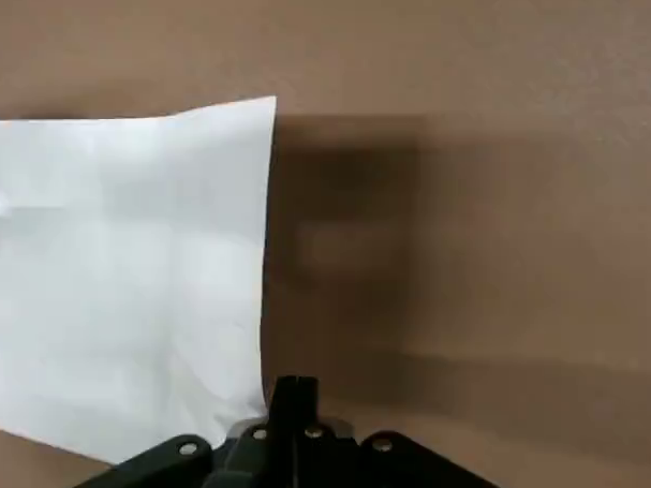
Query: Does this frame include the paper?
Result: yes
